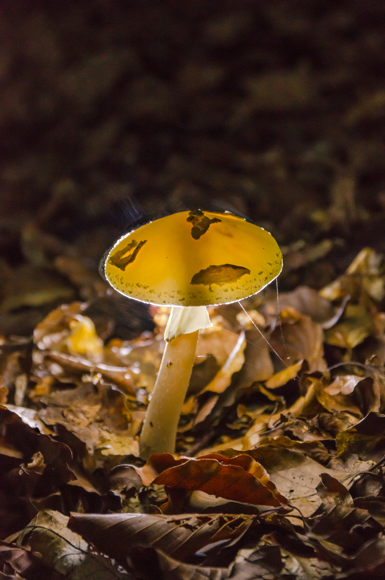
How far from the camera would you say the mushroom is? I need it in inches. No need to be exact. 8 inches.
How far from the camera would you say the dry brown leaf at pixel (x=158, y=532) is? I need it in inches. No need to be exact. 8 inches.
How far from the camera would you say the mushroom stem is? I need it in inches. No need to be exact. 10 inches.
